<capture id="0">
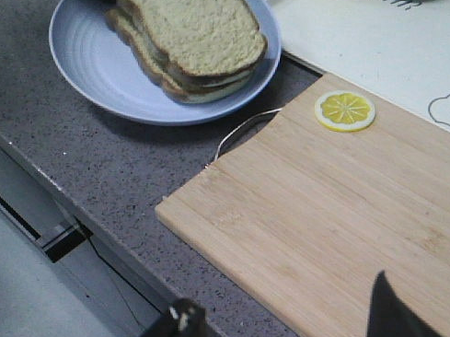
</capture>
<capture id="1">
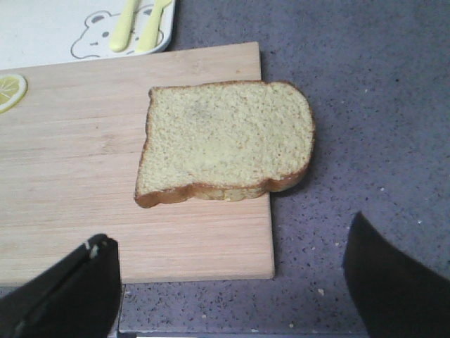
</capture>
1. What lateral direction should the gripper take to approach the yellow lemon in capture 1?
Left
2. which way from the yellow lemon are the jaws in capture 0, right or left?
Left
